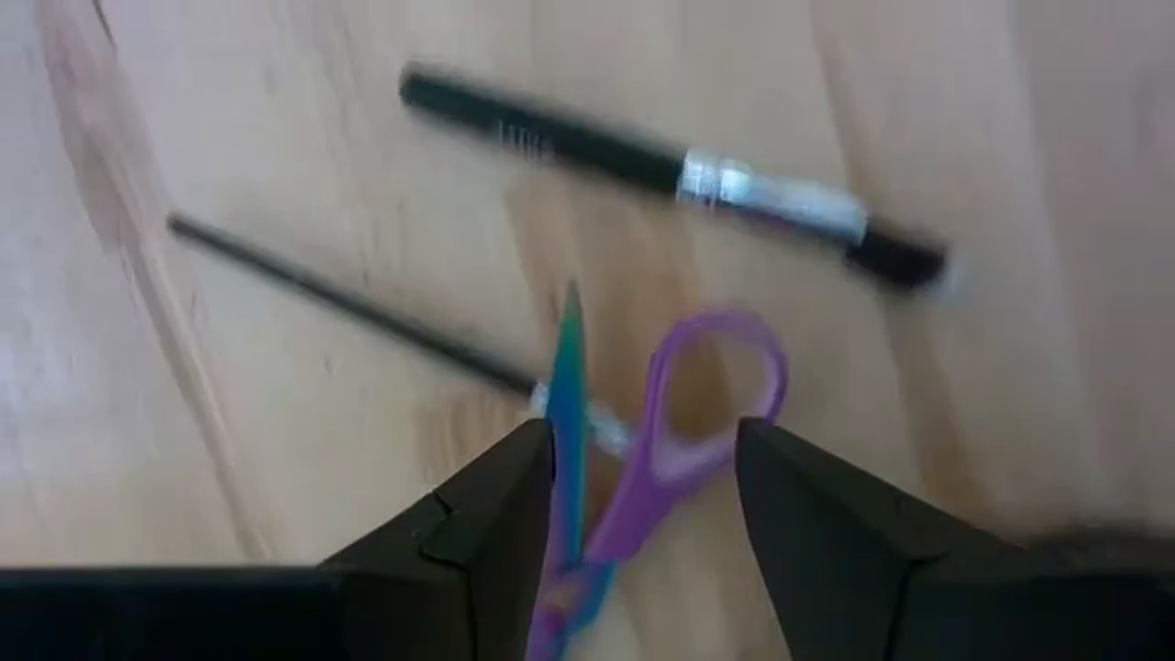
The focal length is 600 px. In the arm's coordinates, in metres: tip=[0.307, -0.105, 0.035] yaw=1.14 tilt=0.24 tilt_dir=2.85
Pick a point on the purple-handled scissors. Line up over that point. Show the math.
Purple-handled scissors: at (683, 414)
Going straight down, the gripper lands at: (639, 396)
Gap right in the picture ≈ 0.011 m
Gap up in the picture ≈ -0.006 m
Picture right, in the arm's axes = (cos(yaw), sin(yaw)) = (cos(1.14), sin(1.14)) = (0.418, 0.909)
Picture up, in the arm's axes = (-sin(yaw), cos(yaw)) = (-0.909, 0.418)
Move = gap right · picture right + gap up · picture up = 0.011 · (0.418, 0.909) + (-0.006) · (-0.909, 0.418) = (0.010, 0.007) m
Goal = tip + move = (0.307, -0.105) + (0.010, 0.007) = (0.317, -0.098) m
Length of the move = √(0.010² + 0.007²) = 0.012 m
Already lined up (within 0.02 m)? 0.012 < 0.02, so yes
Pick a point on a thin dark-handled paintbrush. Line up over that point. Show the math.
Thin dark-handled paintbrush: at (349, 302)
Going straight down, the gripper lands at: (639, 396)
Gap right in the picture ≈ -0.074 m
Gap up in the picture ≈ 0.023 m
Picture right, in the arm's axes = (cos(yaw), sin(yaw)) = (cos(1.14), sin(1.14)) = (0.418, 0.909)
Picture up, in the arm's axes = (-sin(yaw), cos(yaw)) = (-0.909, 0.418)
Move = gap right · picture right + gap up · picture up = -0.074 · (0.418, 0.909) + 0.023 · (-0.909, 0.418) = (-0.052, -0.058) m
Goal = tip + move = (0.307, -0.105) + (-0.052, -0.058) = (0.255, -0.163) m
Length of the move = √((-0.052)² + (-0.058)²) = 0.078 m
Already lined up (within 0.02 m)? 0.078 ≥ 0.02, so no
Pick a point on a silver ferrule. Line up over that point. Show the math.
Silver ferrule: at (772, 197)
Going straight down, the gripper lands at: (639, 396)
Gap right in the picture ≈ 0.031 m
Gap up in the picture ≈ 0.047 m
Picture right, in the arm's axes = (cos(yaw), sin(yaw)) = (cos(1.14), sin(1.14)) = (0.418, 0.909)
Picture up, in the arm's axes = (-sin(yaw), cos(yaw)) = (-0.909, 0.418)
Move = gap right · picture right + gap up · picture up = 0.031 · (0.418, 0.909) + 0.047 · (-0.909, 0.418) = (-0.030, 0.048) m
Goal = tip + move = (0.307, -0.105) + (-0.030, 0.048) = (0.277, -0.057) m
Length of the move = √((-0.030)² + 0.048²) = 0.057 m
Already lined up (within 0.02 m)? 0.057 ≥ 0.02, so no
